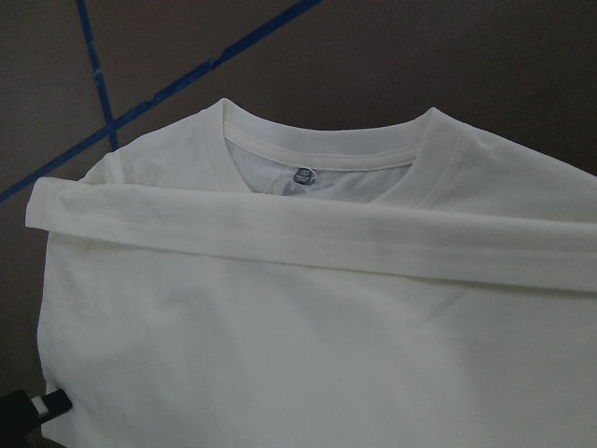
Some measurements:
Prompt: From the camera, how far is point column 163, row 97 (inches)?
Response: 14.9

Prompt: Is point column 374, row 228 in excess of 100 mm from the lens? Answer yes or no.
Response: Yes

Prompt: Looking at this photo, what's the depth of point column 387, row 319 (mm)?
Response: 248

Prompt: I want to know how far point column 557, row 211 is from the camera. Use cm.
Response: 20.9

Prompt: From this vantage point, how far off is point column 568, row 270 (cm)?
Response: 20.3

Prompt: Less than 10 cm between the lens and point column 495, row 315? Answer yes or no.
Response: No

